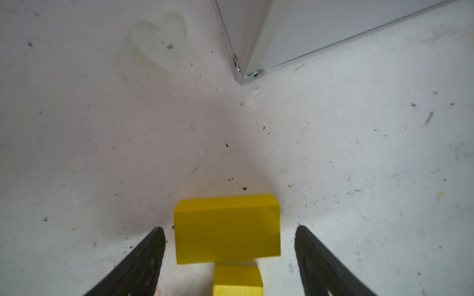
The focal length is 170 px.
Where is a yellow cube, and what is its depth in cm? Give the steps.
Location: (237, 280)
Edge pixels: (213, 280), (261, 280)
Apparent size = 261 - 213 = 48 px
Real size ≈ 3.0 cm
Depth = focal length · real size / apparent size = 170 · 3.0 / 48 = 10.6 cm
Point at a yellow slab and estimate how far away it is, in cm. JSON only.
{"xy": [227, 228], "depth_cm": 9.4}
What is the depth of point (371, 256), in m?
0.116
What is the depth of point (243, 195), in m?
0.109
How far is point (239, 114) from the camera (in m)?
0.107
